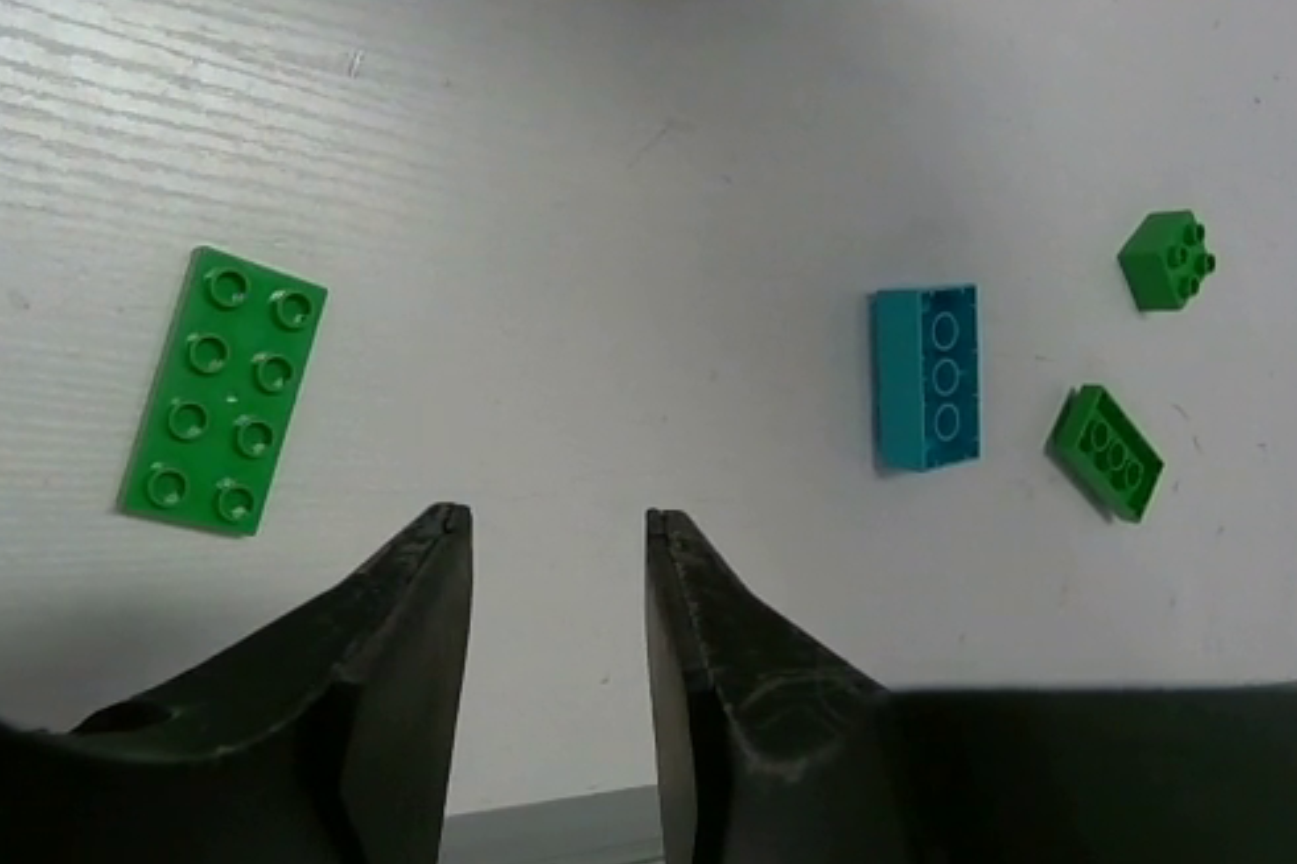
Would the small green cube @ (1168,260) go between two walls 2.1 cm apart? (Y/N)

N

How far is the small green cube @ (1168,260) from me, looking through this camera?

Estimated at 0.441 m.

